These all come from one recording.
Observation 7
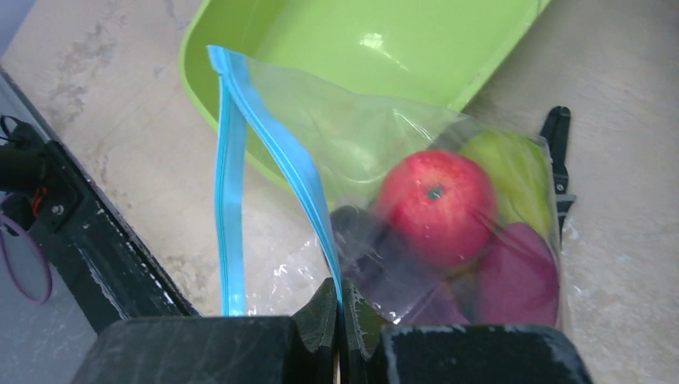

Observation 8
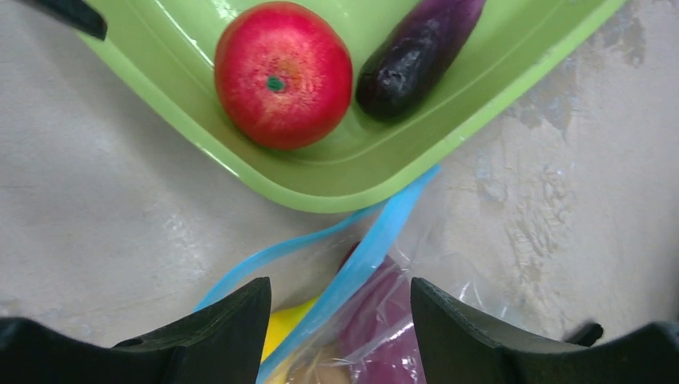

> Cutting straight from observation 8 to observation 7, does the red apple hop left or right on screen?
Right.
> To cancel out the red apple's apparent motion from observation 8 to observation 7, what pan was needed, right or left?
Right.
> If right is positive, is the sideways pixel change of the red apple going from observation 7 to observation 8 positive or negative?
Negative.
